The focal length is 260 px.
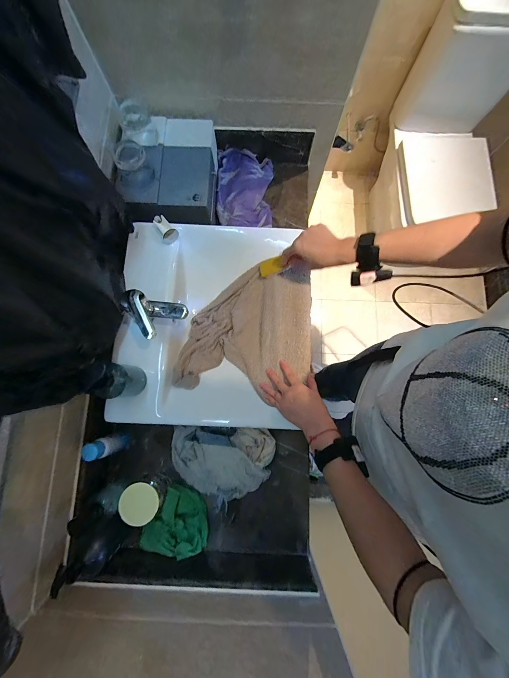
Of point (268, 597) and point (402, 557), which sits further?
point (268, 597)

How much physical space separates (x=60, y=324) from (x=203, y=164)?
0.530 metres

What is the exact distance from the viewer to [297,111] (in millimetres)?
693

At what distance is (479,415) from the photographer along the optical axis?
0.688ft

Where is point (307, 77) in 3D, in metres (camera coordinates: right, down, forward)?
(0.124, -0.614, 0.620)

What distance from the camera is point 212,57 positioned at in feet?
1.902

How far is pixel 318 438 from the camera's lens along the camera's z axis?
1.433 ft

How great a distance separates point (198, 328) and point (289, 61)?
636 millimetres

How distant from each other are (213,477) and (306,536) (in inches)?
11.00

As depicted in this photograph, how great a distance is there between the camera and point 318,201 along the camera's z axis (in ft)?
5.407

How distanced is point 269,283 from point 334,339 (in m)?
0.922

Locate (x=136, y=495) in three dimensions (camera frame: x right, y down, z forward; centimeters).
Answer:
(-25.9, 34.5, 58.0)

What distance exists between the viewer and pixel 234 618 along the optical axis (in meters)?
0.474

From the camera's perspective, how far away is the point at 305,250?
1.671ft

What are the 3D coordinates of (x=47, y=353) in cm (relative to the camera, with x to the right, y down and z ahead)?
(-30.0, 2.1, 38.3)

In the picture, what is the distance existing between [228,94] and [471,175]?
3.790 ft

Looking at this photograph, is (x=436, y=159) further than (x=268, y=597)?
Yes

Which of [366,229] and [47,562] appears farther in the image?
[366,229]

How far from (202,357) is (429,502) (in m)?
0.516

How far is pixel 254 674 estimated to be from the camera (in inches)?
15.07

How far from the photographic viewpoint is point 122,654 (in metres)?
0.417

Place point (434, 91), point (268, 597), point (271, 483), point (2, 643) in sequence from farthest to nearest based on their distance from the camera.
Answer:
point (434, 91) → point (271, 483) → point (268, 597) → point (2, 643)

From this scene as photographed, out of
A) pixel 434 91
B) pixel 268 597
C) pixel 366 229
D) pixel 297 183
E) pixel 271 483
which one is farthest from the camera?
pixel 366 229
